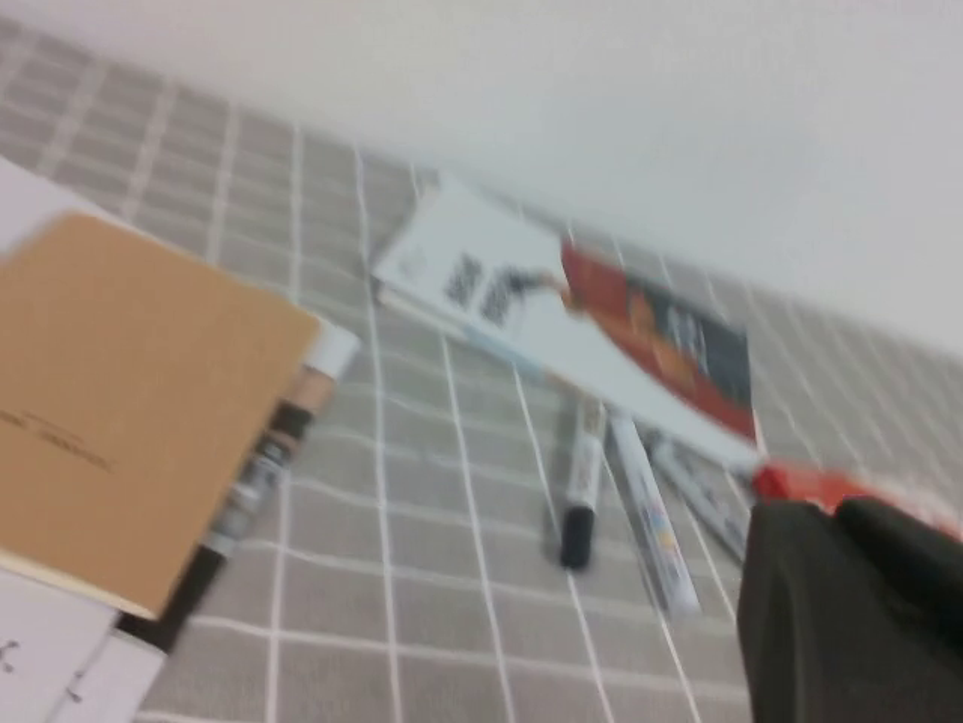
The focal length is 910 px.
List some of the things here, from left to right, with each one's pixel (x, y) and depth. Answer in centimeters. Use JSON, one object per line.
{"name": "brown notebook", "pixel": [139, 375], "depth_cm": 39.9}
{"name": "white paperback book", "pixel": [465, 265], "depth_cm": 63.4}
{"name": "white marker", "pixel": [587, 457], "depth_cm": 50.4}
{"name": "white marker", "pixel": [674, 580], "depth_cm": 45.3}
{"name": "white marker", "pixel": [730, 529], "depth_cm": 51.4}
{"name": "red object", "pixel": [777, 481], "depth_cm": 56.1}

